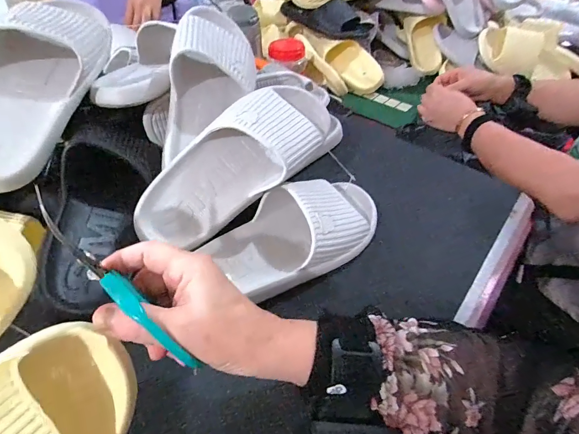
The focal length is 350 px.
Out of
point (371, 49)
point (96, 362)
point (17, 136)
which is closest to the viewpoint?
point (96, 362)

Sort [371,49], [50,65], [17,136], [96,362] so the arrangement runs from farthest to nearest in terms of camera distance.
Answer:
[371,49] > [50,65] > [17,136] > [96,362]

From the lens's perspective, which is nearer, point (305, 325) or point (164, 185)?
point (305, 325)

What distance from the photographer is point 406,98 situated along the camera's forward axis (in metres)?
0.932

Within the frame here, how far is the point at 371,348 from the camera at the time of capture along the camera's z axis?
25.4cm

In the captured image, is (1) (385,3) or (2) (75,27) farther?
(1) (385,3)

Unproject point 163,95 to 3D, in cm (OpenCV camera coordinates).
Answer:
(-16.7, -16.0, 44.7)

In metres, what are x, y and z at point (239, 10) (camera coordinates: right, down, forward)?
(-0.106, -0.430, 0.705)

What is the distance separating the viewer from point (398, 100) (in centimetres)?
90.9

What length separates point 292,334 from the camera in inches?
9.66

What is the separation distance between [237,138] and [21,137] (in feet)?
0.737

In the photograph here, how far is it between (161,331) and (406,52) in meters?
1.147

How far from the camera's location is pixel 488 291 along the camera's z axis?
0.387 meters

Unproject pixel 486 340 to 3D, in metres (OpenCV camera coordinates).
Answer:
(0.151, 0.095, 0.282)

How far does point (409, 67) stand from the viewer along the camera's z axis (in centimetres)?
99.4

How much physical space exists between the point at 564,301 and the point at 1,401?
782 mm

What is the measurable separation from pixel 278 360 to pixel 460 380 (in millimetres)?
131

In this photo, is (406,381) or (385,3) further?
(385,3)

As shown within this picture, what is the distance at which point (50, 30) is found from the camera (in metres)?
0.358

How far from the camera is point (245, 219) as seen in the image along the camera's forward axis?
39.6 cm

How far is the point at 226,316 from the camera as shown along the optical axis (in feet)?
0.752

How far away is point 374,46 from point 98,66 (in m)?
0.852

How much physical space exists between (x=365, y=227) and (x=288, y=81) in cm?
27.9
